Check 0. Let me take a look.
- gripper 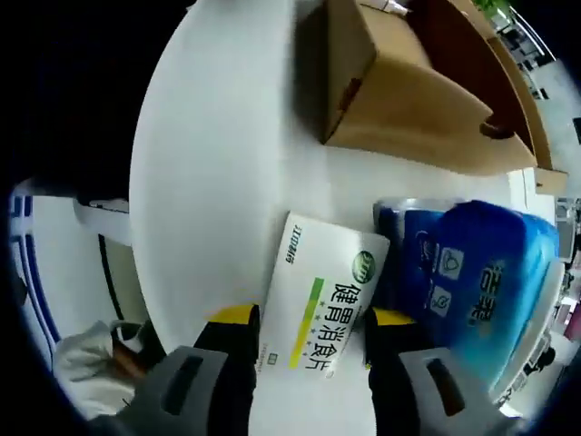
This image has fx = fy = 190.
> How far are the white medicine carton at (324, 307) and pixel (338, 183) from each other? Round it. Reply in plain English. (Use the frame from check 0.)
Somewhere around 3 inches.
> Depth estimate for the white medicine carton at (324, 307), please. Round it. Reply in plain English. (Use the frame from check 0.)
Around 4 inches.
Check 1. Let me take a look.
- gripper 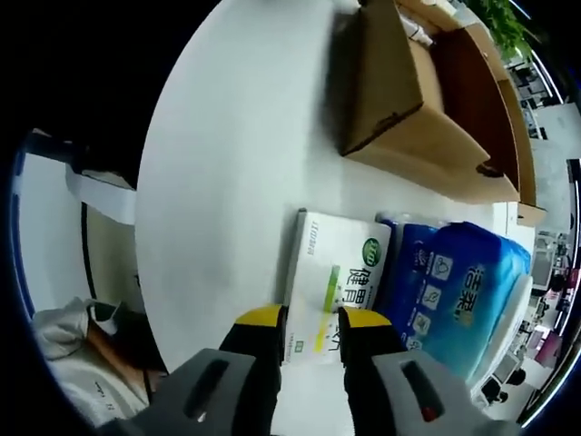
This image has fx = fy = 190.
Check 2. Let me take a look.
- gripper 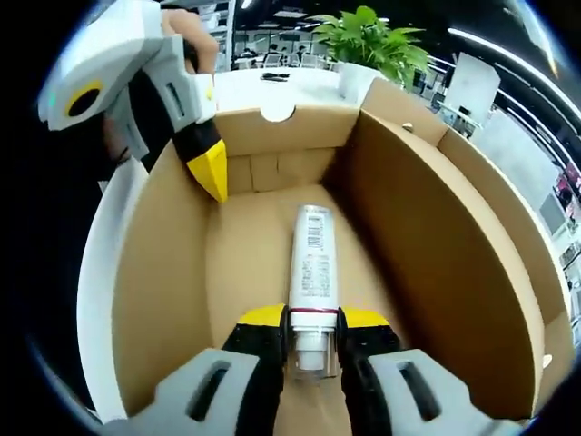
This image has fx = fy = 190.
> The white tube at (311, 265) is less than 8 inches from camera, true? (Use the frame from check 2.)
yes
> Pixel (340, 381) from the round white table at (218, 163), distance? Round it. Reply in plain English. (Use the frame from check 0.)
~9 inches
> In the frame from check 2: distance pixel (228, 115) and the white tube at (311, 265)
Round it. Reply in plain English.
Around 5 inches.
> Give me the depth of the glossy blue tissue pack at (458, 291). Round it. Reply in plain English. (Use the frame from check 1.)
Depth: 3 inches.
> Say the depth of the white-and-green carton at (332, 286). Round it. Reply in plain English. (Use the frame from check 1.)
5 inches, roughly.
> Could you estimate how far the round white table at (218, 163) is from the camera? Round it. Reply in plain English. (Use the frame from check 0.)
That's 5 inches.
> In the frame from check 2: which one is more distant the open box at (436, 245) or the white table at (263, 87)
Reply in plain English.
It's the white table.
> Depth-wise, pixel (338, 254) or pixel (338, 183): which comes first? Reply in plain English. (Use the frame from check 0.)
That's pixel (338, 254).
